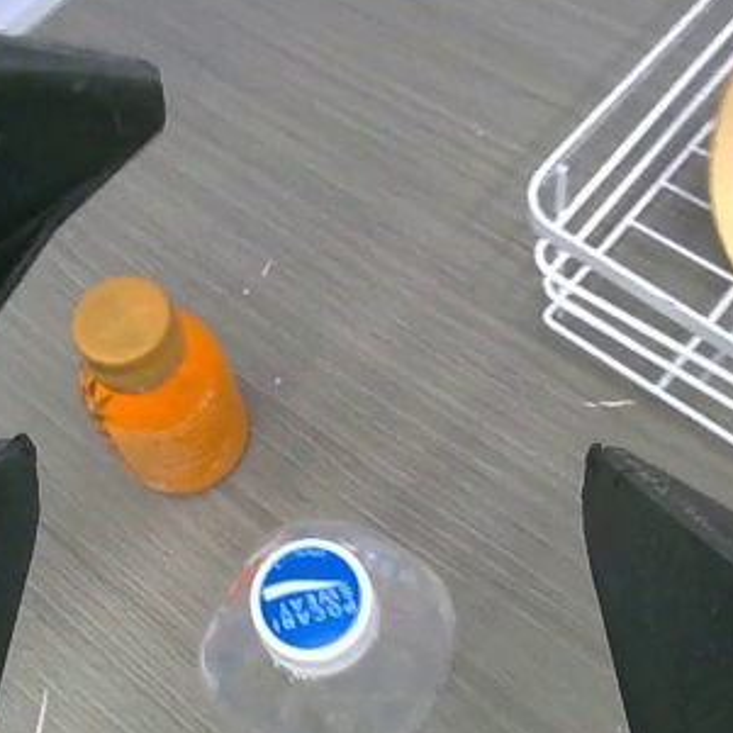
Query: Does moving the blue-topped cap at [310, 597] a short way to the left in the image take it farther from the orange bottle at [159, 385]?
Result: No.
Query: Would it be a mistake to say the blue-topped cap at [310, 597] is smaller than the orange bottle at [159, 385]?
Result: No.
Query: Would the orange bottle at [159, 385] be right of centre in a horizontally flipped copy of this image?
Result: Yes.
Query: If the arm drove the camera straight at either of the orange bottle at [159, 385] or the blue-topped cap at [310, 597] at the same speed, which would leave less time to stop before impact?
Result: The blue-topped cap.
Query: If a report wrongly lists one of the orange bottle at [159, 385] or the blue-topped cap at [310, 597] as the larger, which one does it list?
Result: The blue-topped cap.
